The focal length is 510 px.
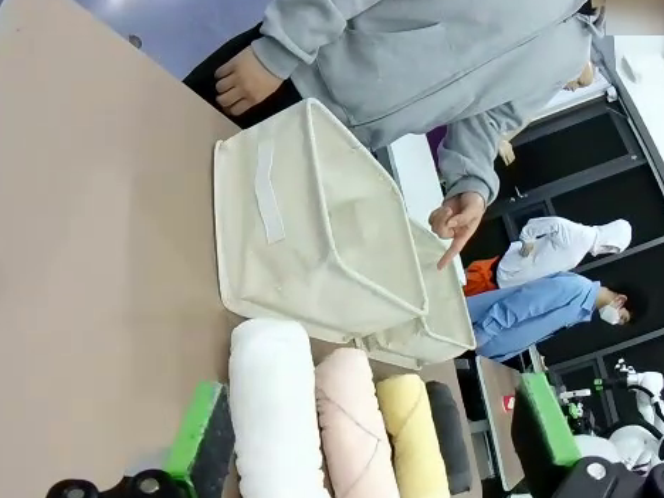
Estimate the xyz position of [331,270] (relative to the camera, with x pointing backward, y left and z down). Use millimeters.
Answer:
(-493, 1, 20)

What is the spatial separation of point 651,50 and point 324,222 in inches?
183.73

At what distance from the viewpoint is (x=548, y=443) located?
105 mm

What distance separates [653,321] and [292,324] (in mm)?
4438

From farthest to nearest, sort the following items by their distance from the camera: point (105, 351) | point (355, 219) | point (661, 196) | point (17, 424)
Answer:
point (661, 196), point (355, 219), point (105, 351), point (17, 424)

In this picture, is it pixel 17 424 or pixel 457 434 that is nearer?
pixel 17 424

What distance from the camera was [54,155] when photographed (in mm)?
381

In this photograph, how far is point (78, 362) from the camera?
0.34m

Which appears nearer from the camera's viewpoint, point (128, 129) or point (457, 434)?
point (128, 129)

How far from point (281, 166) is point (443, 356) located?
52.3 centimetres

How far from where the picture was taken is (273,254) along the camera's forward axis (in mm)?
513

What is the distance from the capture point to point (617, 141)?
13.489 feet

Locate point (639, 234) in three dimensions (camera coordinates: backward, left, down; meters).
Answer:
(-3.918, -2.658, -0.123)

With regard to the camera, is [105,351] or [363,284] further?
[363,284]

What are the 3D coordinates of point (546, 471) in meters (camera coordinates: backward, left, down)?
(-0.103, -0.049, 0.051)

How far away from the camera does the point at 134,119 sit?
1.603 ft

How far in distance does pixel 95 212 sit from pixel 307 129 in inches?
9.37

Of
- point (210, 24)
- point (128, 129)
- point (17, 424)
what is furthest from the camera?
point (210, 24)

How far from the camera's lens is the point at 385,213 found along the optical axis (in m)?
0.78

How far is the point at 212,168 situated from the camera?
0.59m

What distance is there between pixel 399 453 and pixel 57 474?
0.54 meters

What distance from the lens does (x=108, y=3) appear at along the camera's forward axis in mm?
1664

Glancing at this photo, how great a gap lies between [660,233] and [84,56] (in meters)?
4.57
